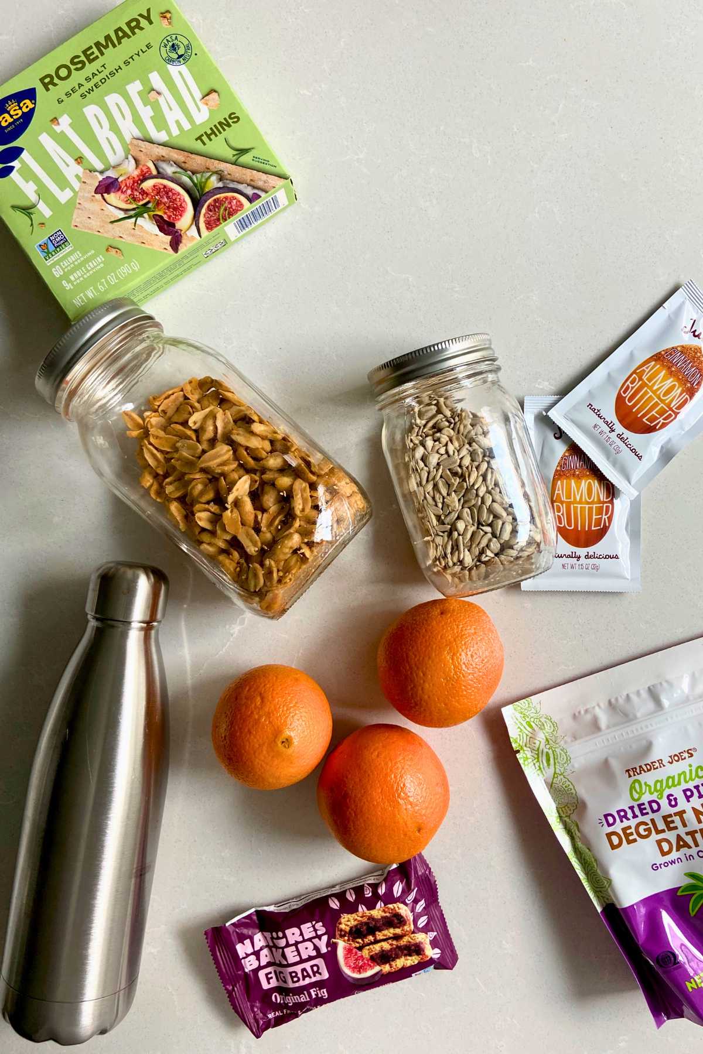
**Question:** Find the depth of the almond butter packet at pixel (583,513).
**Answer:** about 20.0 inches

**Question:** Depth of the fig bar wrapper at pixel (332,944) from the viewer?
**Answer:** about 19.8 inches

**Question:** Order pixel (508,848) and the glass mason jar at pixel (204,457) by distance to the camera: which is closest?
**Answer:** the glass mason jar at pixel (204,457)

**Question:** What's the distance from my viewpoint to the second glass jar at pixel (464,468)?
**Answer:** about 18.1 inches

**Question:** Compute the depth of pixel (631,330) in camera coordinates.
**Answer:** about 20.1 inches

**Question:** I'm wondering how far the fig bar wrapper at pixel (332,944) is from the glass mason jar at pixel (204,457).
**Answer:** about 11.0 inches

**Question:** How far does pixel (367,85) lie from the point of view of this shot?
**Answer:** about 19.4 inches

**Question:** the depth at pixel (358,429)?
**Answer:** about 19.8 inches

